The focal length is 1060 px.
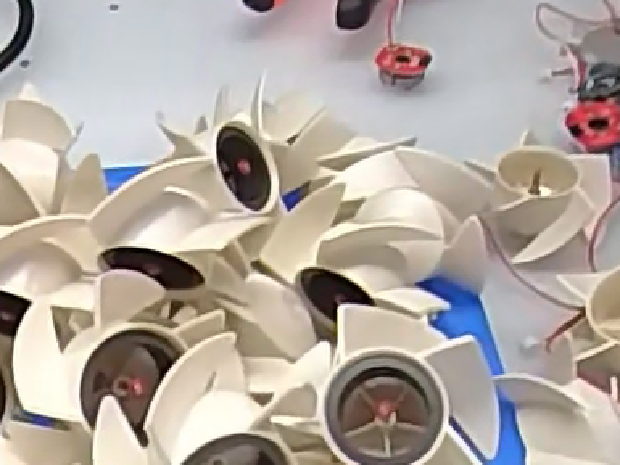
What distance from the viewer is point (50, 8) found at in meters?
0.44

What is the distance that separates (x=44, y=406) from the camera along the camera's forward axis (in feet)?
0.62

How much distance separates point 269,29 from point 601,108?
5.24 inches

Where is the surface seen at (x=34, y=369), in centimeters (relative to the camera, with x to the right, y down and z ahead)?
(-5.2, 2.6, 19.6)

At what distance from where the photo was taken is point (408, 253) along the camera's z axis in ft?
0.84

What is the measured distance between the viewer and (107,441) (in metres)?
0.20

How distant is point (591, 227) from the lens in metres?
0.32

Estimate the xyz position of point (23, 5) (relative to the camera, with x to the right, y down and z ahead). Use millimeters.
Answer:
(-114, -90, 412)

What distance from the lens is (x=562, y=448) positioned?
0.23 metres

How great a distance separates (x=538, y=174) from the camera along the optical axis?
325mm

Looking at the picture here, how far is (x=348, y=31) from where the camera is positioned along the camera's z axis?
406mm

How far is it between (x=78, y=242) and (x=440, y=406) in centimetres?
8.1

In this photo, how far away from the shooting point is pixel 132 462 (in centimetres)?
19.6

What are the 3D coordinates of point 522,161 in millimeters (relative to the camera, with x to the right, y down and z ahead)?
(65, -22, 331)
